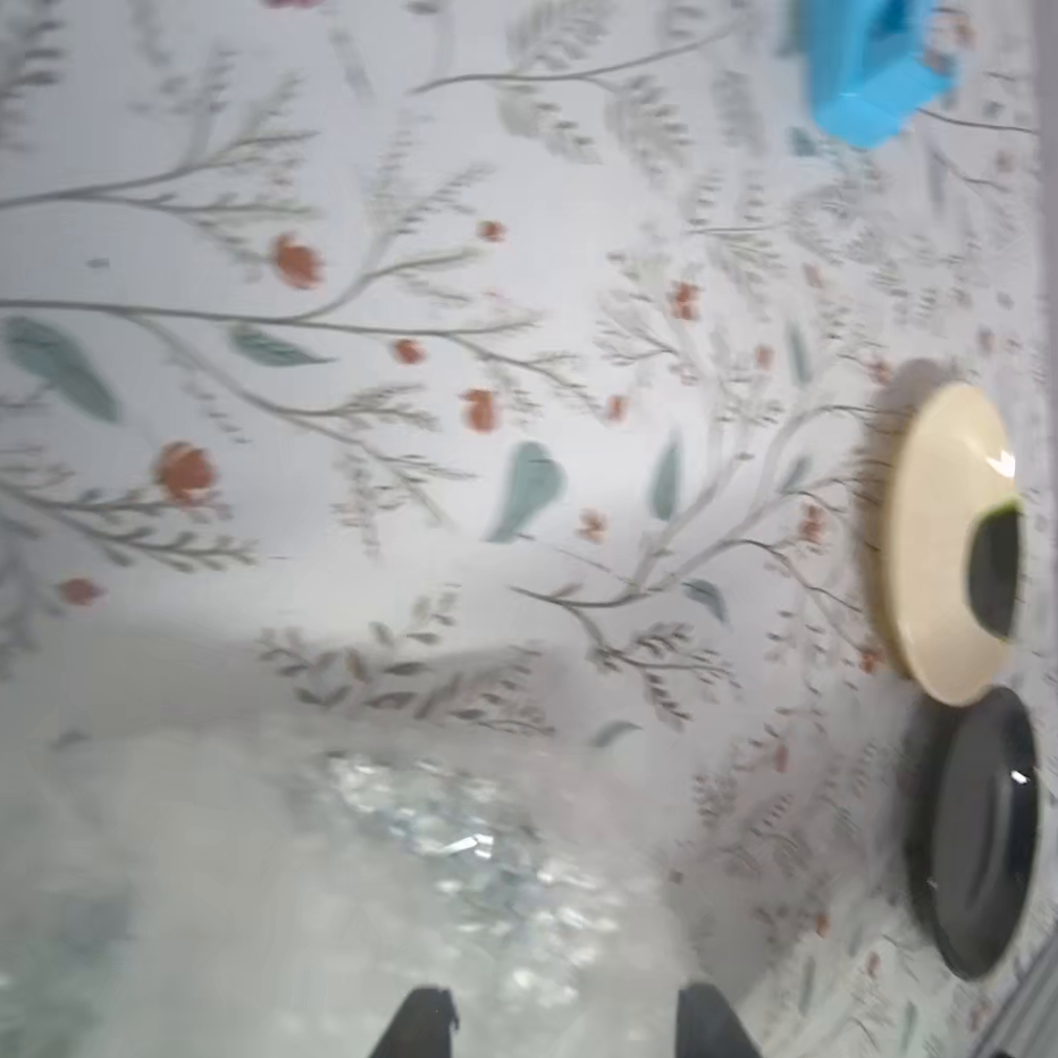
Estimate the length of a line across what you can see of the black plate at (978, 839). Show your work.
Physical span ≈ 15.1 cm
Edge pixels: (963, 979), (976, 702)
Apparent span = √((976 − 963)² + (979 − 702)²) = 277 px
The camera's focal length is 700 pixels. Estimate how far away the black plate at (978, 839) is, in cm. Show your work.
Distance from the camera = focal length × physical span / apparent span = 700 × 15.1 / 277 = 38.2 cm
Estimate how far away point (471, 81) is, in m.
0.180
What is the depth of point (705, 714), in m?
0.248
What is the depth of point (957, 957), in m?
0.400
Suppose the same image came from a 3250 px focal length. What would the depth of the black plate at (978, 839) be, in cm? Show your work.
Distance from the camera = focal length × physical span / apparent span = 3250 × 15.1 / 277 = 177.2 cm
